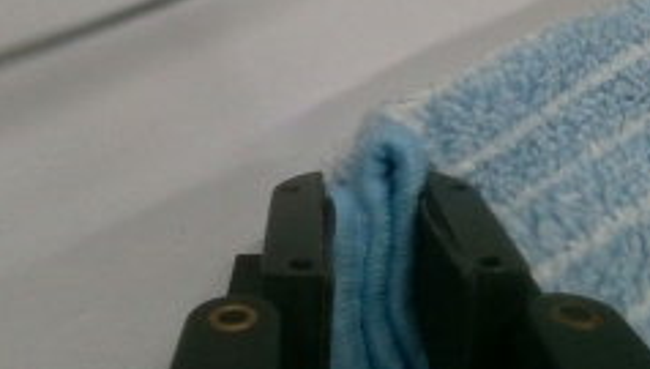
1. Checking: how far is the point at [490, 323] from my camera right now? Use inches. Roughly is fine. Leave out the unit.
3
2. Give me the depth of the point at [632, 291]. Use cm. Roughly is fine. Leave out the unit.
9
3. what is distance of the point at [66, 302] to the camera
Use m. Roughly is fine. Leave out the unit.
0.10
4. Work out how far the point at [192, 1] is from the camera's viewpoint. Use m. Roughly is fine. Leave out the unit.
0.13
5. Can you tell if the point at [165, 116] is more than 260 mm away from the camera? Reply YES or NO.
NO
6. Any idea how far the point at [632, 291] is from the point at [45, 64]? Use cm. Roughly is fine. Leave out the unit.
11
